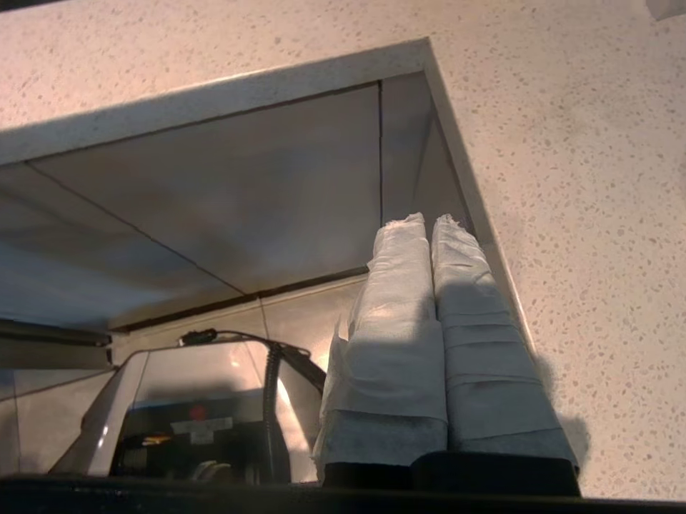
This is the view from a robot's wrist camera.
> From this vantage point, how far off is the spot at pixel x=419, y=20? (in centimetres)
34.1cm
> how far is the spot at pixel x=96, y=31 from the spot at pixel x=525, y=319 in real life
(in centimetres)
37.3cm
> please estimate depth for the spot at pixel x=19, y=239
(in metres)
0.560m
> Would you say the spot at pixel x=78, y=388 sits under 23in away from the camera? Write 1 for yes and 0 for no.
0
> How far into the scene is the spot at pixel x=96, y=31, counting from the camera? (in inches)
14.2in
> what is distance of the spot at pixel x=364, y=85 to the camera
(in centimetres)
38.7cm
